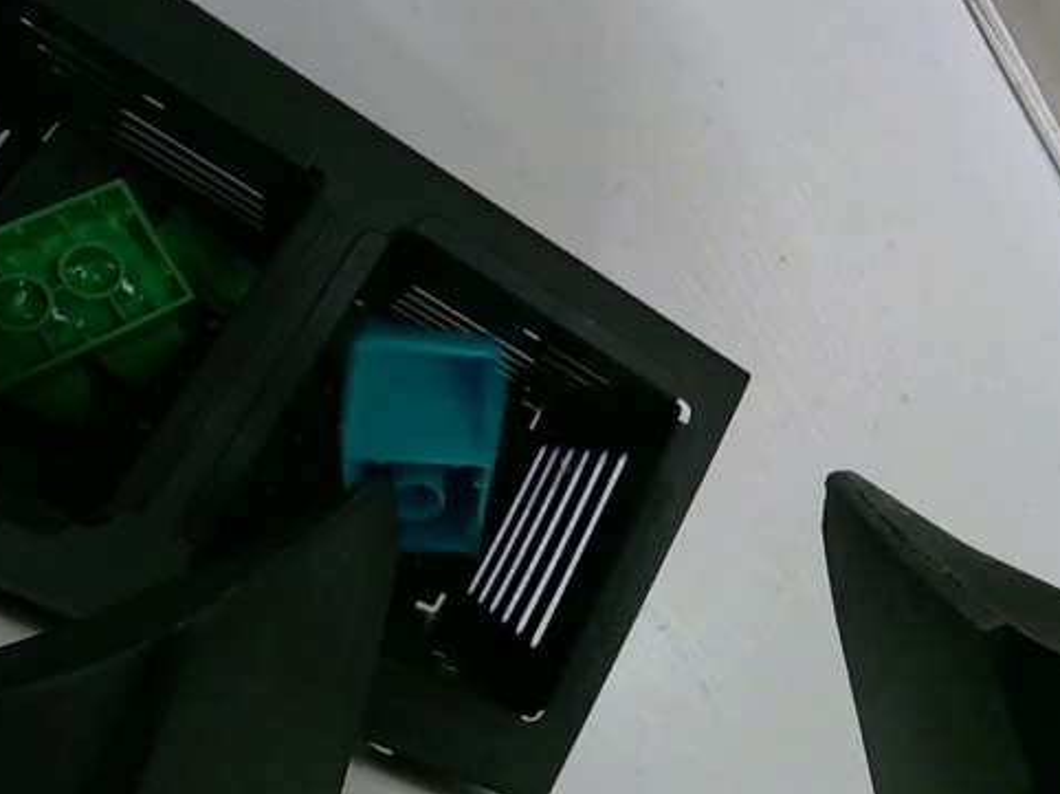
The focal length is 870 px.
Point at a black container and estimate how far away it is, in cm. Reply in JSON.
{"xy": [104, 80], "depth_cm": 17.4}
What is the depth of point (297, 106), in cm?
16.7
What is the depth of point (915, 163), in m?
0.401
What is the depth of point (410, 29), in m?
0.306
